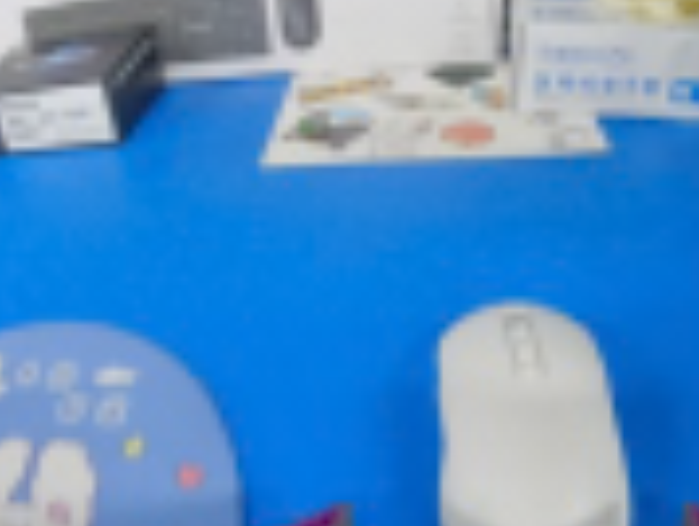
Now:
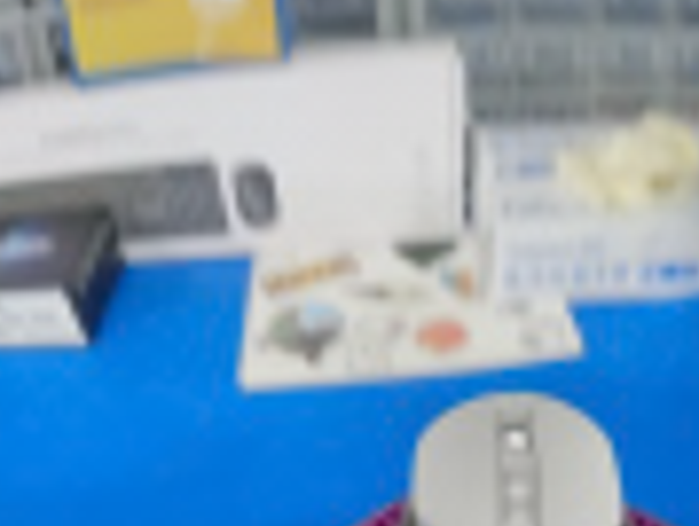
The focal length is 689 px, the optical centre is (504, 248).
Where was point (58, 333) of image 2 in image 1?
[90, 129]
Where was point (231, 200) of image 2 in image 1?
[274, 17]
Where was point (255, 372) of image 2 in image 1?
[278, 158]
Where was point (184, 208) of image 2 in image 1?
[229, 26]
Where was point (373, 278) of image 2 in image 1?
[405, 91]
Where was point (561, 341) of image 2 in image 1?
[588, 142]
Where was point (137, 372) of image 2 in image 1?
[162, 162]
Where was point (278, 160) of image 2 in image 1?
out of view
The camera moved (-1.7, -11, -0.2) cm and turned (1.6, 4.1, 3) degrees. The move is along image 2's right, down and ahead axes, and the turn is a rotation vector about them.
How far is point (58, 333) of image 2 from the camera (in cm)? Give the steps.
Same point in image 1: (90, 129)
Lens distortion: too large to triangulate
Depth ~ 38.6 cm
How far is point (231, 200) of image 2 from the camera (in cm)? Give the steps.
Same point in image 1: (274, 17)
Lens distortion: too large to triangulate
Depth ~ 45.4 cm
